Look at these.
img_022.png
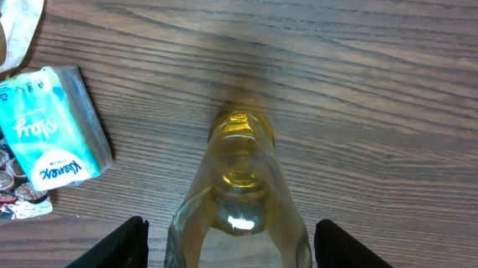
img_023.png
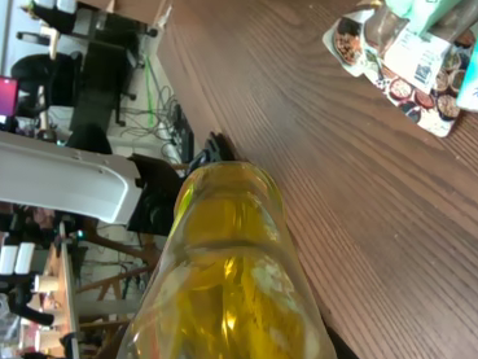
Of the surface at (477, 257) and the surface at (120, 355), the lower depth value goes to the surface at (120, 355).
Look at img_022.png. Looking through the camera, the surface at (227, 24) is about 18 cm away.
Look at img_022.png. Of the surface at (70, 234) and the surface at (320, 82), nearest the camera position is the surface at (320, 82).
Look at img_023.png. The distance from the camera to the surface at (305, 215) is 46 cm.
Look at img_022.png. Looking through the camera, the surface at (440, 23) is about 17 cm away.
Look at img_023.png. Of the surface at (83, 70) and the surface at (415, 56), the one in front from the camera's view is the surface at (415, 56).
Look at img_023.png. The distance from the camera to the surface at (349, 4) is 44 cm.
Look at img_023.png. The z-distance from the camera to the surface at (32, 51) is 423 cm.
